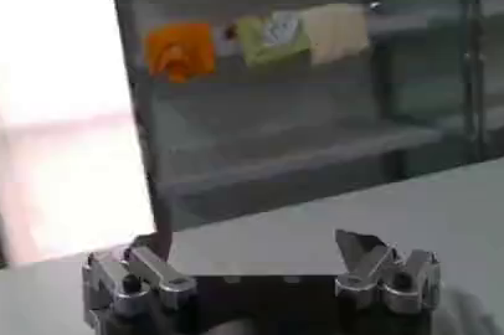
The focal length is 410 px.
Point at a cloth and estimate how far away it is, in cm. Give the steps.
Pixel: (180, 45)
Endpoints: (145, 53), (215, 53)
Size in the image = 215 - 145 = 70 px
Actual size ≈ 18.6 cm
Depth = focal length * actual size / size in the image = 410 * 18.6 / 70 = 108.9 cm
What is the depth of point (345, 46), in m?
1.189
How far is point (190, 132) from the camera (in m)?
1.510
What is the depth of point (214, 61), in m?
1.123
